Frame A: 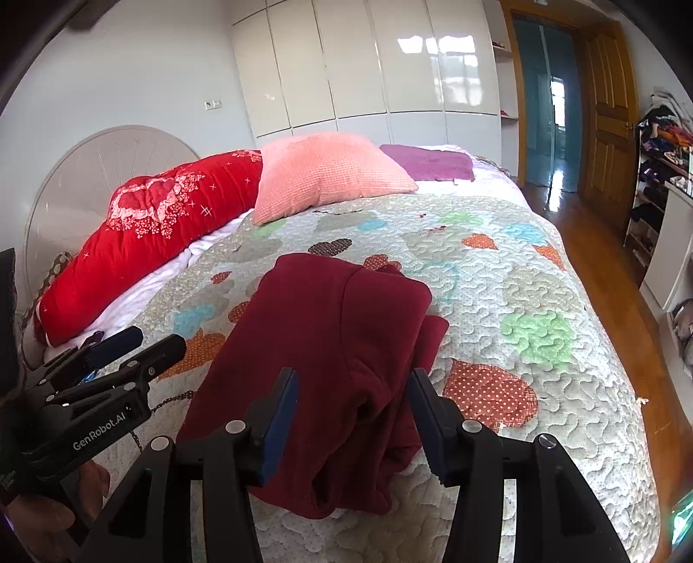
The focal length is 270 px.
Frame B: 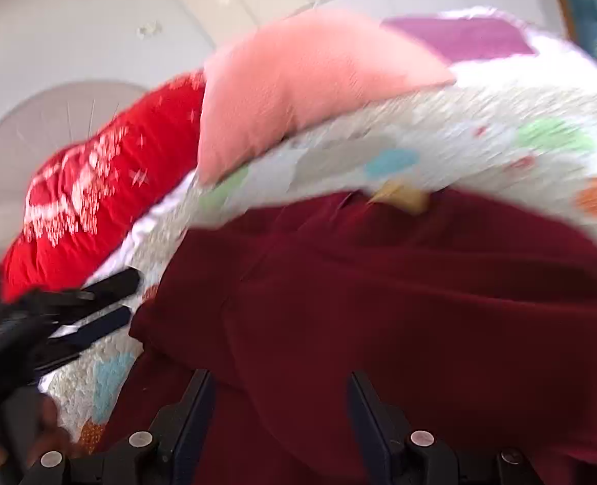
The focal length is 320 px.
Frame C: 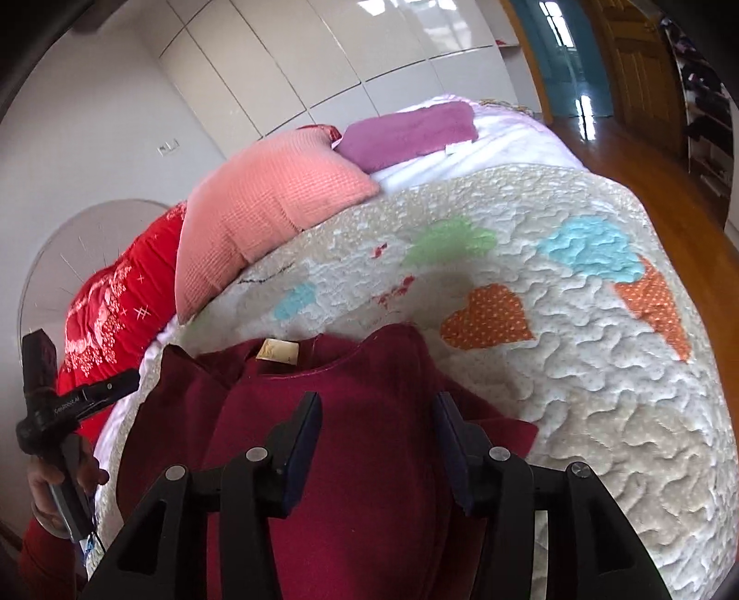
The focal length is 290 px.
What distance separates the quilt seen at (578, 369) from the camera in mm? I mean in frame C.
130 millimetres.
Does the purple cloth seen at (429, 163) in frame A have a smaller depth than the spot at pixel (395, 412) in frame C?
No.
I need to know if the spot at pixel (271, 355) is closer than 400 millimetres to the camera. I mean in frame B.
Yes.
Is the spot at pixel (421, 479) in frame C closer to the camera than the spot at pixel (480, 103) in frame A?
Yes.
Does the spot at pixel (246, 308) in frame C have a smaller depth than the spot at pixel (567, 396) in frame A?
No.
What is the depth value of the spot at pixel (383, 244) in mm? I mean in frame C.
305 millimetres.
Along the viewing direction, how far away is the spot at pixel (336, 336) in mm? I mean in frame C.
242 millimetres.
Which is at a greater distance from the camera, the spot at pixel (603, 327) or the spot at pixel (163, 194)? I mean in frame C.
The spot at pixel (163, 194).
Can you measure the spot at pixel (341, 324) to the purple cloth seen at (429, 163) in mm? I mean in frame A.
778 millimetres.
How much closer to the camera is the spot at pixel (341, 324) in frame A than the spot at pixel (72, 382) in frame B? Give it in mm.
73 millimetres.
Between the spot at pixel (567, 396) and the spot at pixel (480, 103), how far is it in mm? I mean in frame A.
2110 millimetres.
